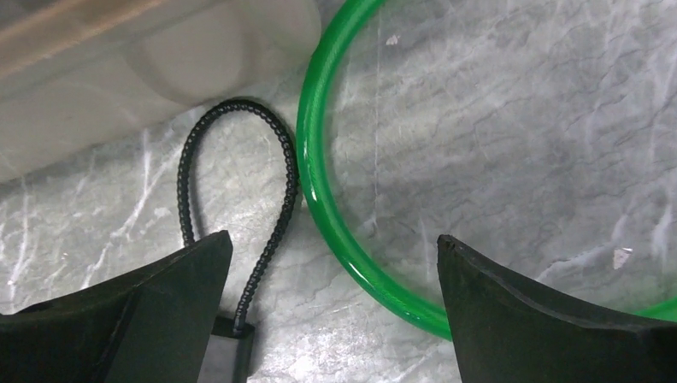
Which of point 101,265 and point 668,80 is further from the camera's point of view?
point 101,265

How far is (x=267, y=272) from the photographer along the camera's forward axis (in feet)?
0.601

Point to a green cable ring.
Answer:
(318, 205)

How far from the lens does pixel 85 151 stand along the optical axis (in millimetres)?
199

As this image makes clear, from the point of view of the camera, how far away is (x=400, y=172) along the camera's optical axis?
0.549 ft

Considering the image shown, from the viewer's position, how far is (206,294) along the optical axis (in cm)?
12.6

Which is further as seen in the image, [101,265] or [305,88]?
[101,265]

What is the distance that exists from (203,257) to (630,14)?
188 mm

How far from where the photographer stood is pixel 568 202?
0.507ft

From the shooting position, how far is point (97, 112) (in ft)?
0.470

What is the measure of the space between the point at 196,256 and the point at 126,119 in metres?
0.084

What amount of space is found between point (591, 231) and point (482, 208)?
45 mm

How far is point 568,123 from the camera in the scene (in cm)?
15.3

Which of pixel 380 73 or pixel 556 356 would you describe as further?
pixel 380 73

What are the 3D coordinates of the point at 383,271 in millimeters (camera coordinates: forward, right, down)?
(167, 20, 36)

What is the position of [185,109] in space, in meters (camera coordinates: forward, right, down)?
(0.177, -0.073, -0.039)

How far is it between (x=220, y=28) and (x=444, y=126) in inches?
3.87

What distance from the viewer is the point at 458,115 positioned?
161 mm
